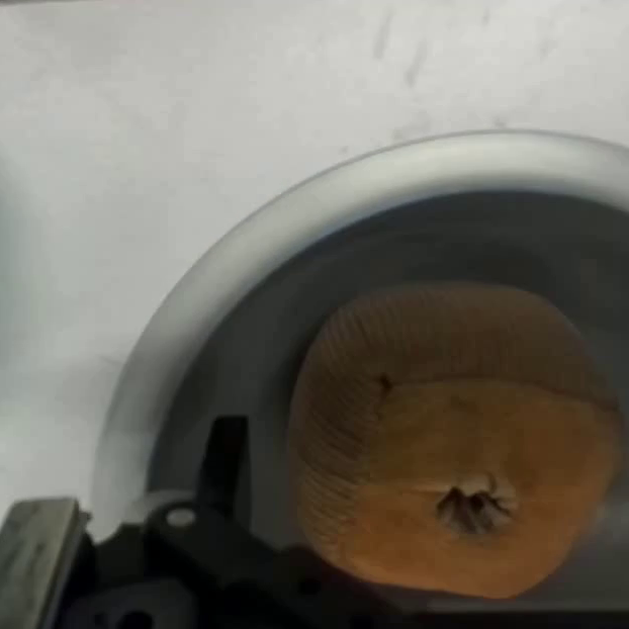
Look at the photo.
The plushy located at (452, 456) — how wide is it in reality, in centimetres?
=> about 6.4 centimetres
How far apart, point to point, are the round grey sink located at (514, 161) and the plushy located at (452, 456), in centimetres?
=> about 5.6 centimetres
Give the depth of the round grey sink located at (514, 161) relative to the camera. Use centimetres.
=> about 13.8 centimetres
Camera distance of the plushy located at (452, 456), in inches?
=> about 5.5 inches
